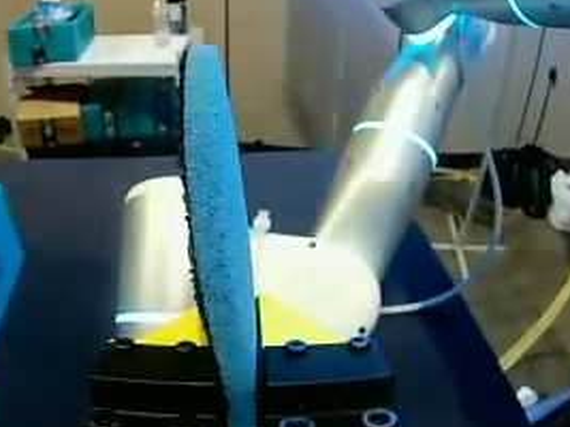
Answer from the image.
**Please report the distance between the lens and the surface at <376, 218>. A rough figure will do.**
402 millimeters

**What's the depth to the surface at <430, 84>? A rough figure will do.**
461 millimeters

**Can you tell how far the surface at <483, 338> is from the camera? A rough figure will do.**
568 millimeters

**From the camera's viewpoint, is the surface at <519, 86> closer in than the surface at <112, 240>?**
no

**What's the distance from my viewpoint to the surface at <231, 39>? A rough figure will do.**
1959 millimeters

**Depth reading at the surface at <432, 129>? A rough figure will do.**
451 millimeters

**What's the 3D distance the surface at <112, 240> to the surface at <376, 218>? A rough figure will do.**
458 millimeters

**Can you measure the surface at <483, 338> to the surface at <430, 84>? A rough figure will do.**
352 millimeters

